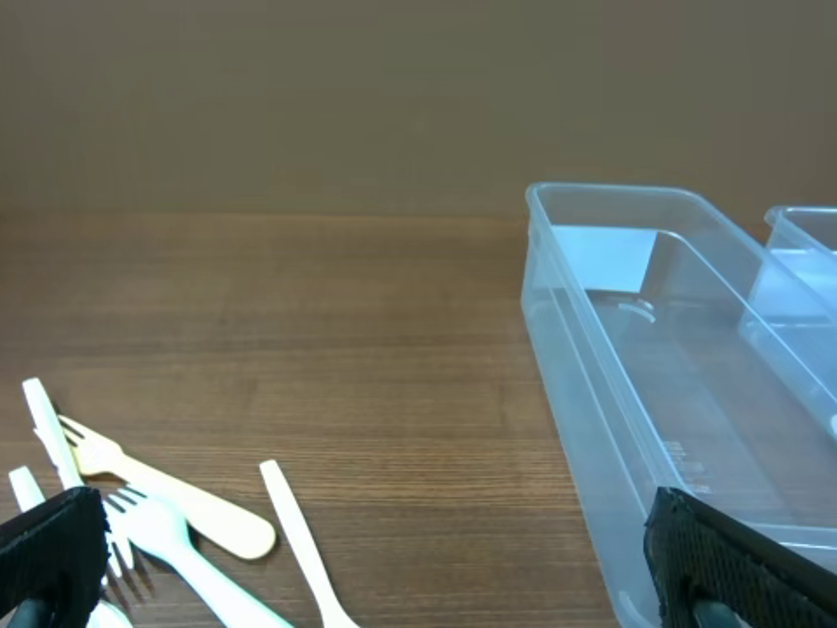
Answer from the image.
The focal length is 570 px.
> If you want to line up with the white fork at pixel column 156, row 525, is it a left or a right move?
left
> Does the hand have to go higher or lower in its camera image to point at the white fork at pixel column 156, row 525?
down
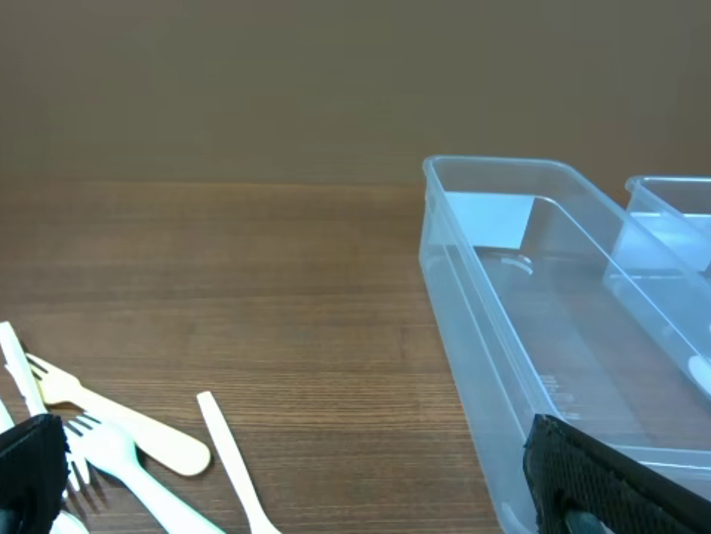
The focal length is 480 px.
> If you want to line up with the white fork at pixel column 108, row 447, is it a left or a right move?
left
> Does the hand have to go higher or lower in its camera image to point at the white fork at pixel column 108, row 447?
down
